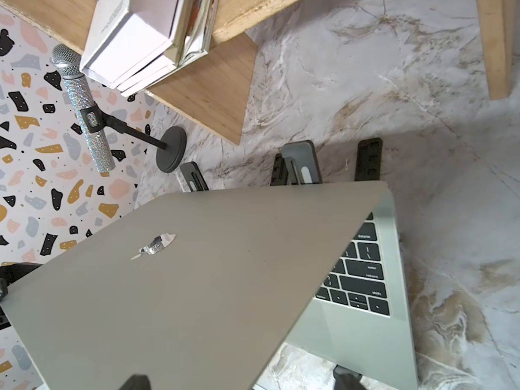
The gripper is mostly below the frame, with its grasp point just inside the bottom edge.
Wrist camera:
* **left or right from the gripper to the logo at (155, 246):** Left.
* **the logo at (155, 246) distance along gripper axis:** 15.1 centimetres.
